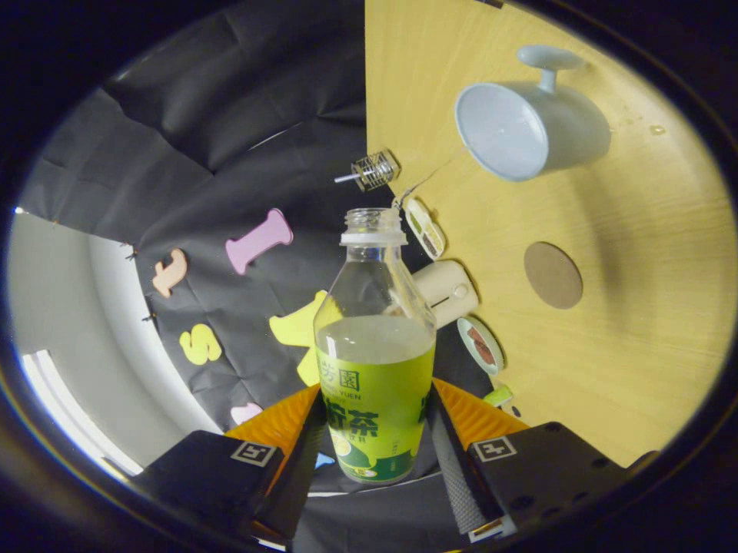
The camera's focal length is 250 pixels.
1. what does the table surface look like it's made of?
light wood or wood-look laminate
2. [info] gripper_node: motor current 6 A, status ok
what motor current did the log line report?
6 A
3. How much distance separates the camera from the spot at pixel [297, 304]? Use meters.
0.839 meters
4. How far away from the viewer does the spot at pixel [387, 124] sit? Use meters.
0.509 meters
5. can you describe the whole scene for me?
it's a fisheye view, turned sideways, of a light wood-look table in front of a black backdrop with colorful cutout shapes on it. a two-fingered gripper is in the foreground, around a drink with a green label. a pale blue mug, a flat brown disc, a small wire basket and a few other small items are on the table.
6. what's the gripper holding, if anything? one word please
bottle
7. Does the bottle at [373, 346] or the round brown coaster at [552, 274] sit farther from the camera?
the round brown coaster
